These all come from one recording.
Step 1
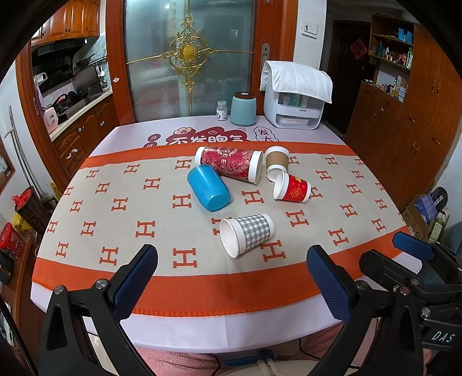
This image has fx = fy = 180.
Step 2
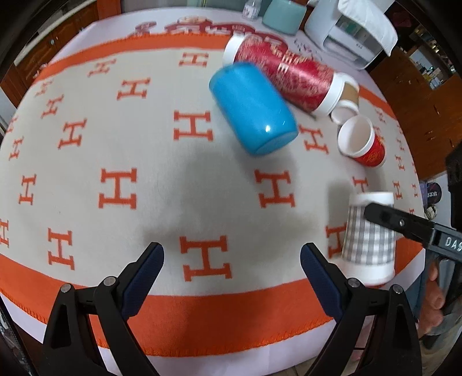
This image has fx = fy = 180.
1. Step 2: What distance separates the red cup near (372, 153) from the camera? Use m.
around 0.202m
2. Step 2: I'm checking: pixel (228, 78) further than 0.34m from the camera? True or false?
false
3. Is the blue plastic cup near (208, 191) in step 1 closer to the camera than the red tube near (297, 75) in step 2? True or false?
false
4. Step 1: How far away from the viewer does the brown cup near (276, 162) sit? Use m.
around 0.455m
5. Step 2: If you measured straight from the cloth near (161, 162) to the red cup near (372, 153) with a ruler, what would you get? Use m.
around 0.294m
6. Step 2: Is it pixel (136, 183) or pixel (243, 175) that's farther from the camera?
pixel (243, 175)
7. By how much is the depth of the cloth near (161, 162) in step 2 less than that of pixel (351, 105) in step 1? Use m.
1.949m
